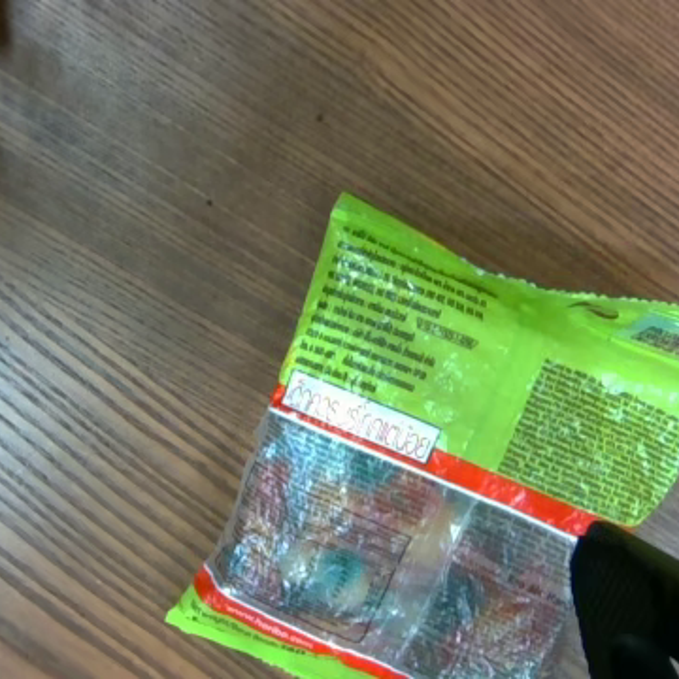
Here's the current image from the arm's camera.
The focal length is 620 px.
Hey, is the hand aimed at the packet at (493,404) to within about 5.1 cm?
no
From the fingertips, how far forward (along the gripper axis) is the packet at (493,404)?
8.9 cm forward.
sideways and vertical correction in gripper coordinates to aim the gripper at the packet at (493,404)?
6.8 cm right / 2.8 cm down.
